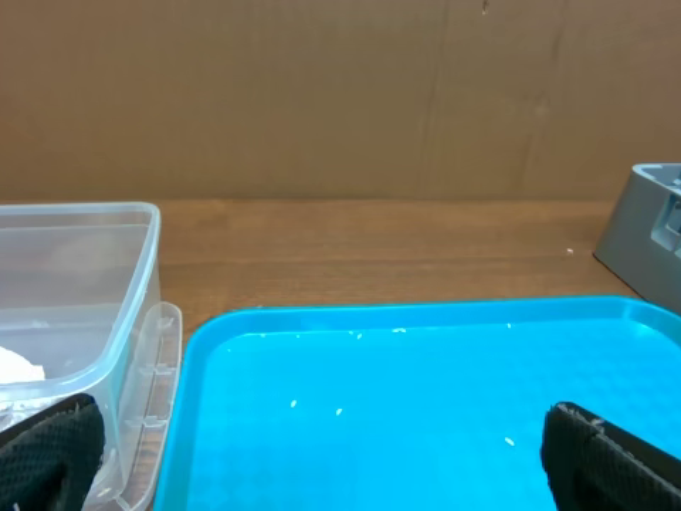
Is it the spot at (586,391) or the spot at (331,115) that's closer to the camera?
spot at (586,391)
Find the distance between the spot at (586,391) and the spot at (223,154). In cm, please. Digits only.
47.2
From where this photo was taken, how far away is the spot at (535,136)? In cm, please. Digits only.
61.3
the depth at the spot at (74,399)? In cm, please. Digits only.
8.5
